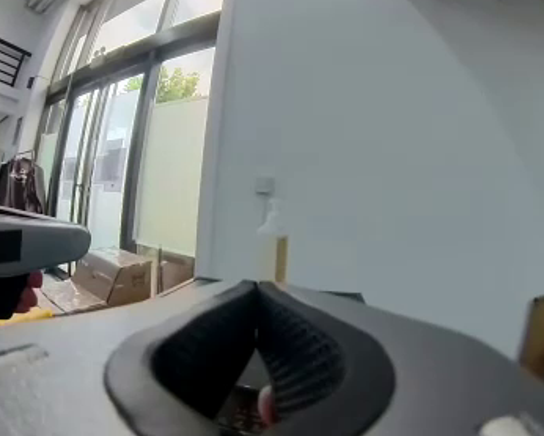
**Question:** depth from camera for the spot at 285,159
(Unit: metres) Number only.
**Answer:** 1.11

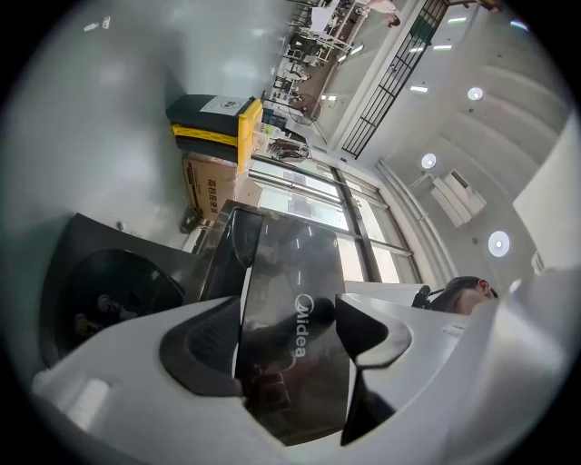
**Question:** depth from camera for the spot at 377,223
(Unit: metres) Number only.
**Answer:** 2.99

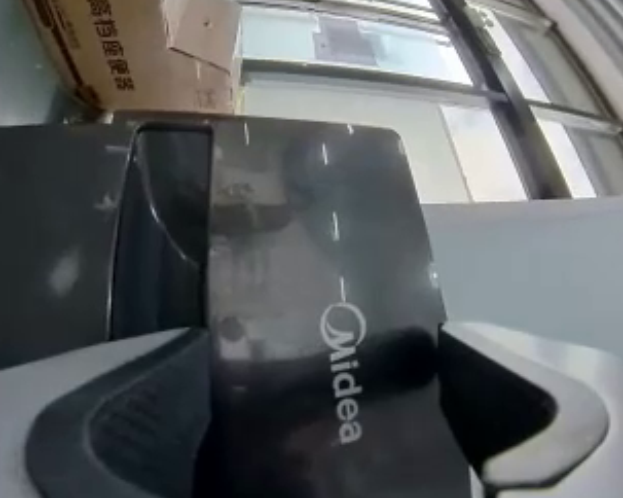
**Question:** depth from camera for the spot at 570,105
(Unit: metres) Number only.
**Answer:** 2.14

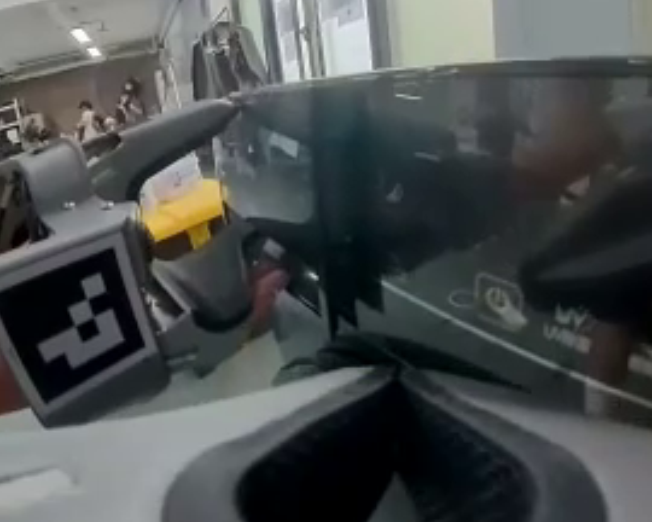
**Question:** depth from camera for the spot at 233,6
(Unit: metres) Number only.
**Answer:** 3.29

